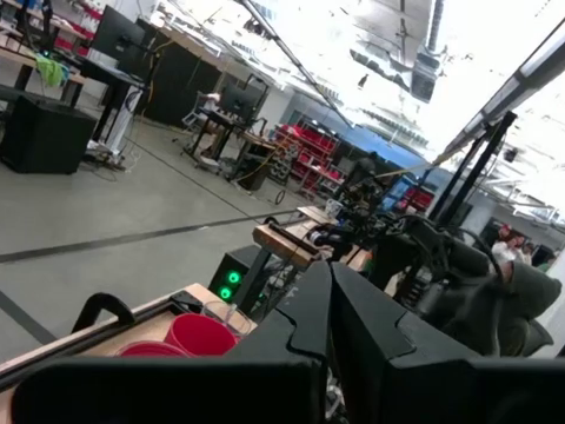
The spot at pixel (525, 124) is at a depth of 4.81 metres.
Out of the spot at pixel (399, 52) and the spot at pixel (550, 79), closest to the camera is the spot at pixel (550, 79).
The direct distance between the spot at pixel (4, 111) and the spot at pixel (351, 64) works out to 4.39 metres.
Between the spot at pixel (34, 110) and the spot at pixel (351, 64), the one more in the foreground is the spot at pixel (34, 110).
